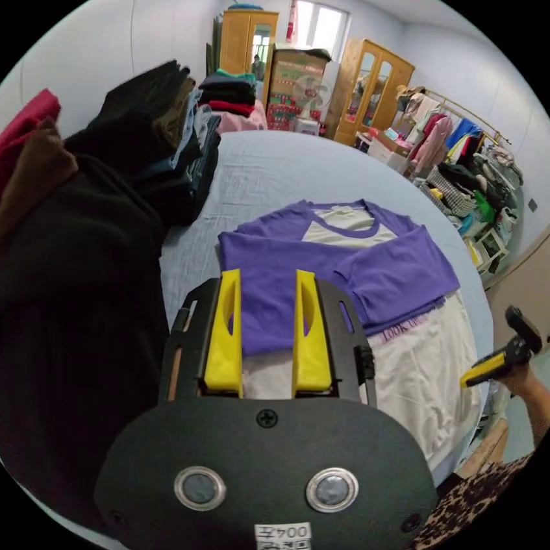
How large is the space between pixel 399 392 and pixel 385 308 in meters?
0.15

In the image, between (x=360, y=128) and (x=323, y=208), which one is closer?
(x=323, y=208)

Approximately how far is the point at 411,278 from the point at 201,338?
429 millimetres

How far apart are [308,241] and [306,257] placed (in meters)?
0.04

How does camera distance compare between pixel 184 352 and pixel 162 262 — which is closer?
pixel 184 352

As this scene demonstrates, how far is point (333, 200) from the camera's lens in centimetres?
45.6

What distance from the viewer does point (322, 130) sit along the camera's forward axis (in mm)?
2559

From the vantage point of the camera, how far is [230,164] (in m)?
0.48

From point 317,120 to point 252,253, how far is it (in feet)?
9.17

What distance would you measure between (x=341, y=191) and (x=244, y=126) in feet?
3.49

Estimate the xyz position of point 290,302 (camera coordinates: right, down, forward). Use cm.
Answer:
(2.5, 4.4, 28.8)

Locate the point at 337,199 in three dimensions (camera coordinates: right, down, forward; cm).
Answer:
(17.1, -20.4, 46.1)

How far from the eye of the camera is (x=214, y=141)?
40.1 centimetres

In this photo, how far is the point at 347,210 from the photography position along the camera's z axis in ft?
1.44

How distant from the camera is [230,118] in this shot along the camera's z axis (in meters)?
0.97

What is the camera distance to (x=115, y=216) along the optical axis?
11.9 cm

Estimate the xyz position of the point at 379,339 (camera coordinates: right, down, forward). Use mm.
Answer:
(185, 113, 283)

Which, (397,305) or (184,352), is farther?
(397,305)

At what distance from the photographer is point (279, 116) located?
1995mm

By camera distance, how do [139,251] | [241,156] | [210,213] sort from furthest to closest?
[241,156] → [210,213] → [139,251]

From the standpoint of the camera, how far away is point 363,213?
44.4 cm

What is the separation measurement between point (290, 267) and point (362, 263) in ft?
0.48

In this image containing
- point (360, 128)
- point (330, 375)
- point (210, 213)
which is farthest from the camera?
point (360, 128)
